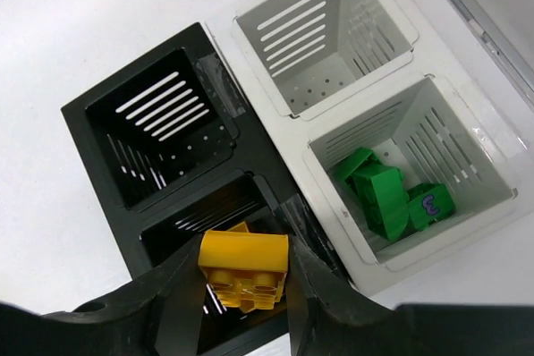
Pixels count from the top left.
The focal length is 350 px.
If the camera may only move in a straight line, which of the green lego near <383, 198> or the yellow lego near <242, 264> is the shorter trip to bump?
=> the yellow lego
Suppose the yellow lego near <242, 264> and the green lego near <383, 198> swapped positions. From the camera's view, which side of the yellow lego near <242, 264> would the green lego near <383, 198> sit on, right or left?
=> left
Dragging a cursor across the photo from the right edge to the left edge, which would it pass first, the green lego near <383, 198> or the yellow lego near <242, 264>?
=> the green lego
